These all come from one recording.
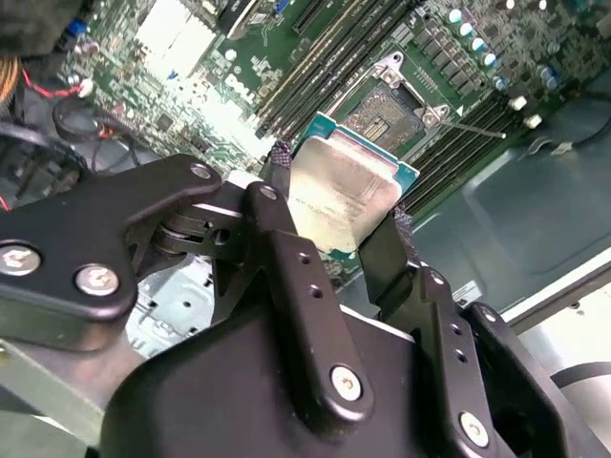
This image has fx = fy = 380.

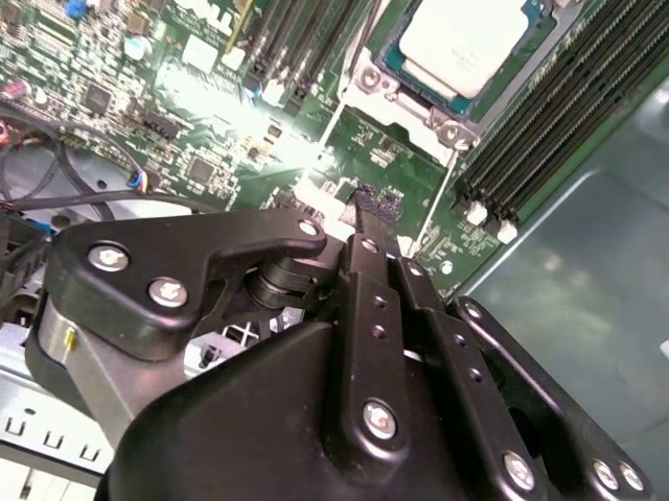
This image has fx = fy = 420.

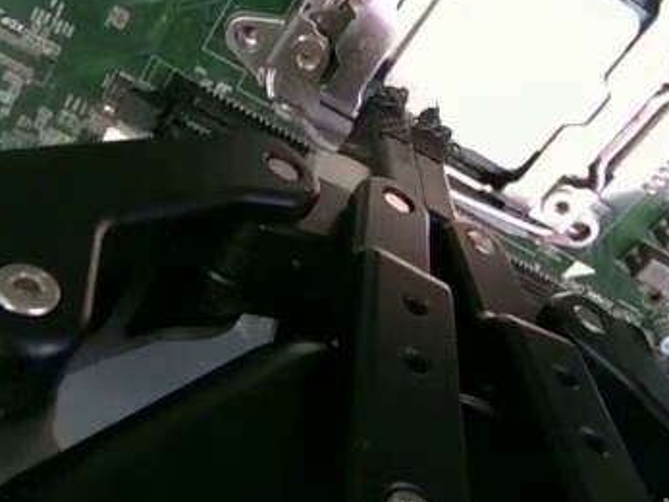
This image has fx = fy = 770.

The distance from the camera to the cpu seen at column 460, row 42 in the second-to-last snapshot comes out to 7 in.
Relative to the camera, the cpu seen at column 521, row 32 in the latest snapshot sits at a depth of 6 in.
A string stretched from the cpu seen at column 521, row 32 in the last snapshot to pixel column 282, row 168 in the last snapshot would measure 3 in.
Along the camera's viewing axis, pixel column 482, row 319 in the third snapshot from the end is 4 in out.
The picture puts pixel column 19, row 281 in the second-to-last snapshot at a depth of 7 in.
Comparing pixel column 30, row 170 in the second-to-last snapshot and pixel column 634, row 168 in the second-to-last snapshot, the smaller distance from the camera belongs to pixel column 634, row 168 in the second-to-last snapshot.
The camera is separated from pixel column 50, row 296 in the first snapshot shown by 2 in.
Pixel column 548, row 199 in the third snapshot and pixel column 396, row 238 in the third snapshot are 3 in apart.
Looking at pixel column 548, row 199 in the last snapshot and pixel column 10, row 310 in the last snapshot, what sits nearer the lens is pixel column 10, row 310 in the last snapshot.
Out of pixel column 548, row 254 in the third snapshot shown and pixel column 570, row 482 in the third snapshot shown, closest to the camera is pixel column 570, row 482 in the third snapshot shown.
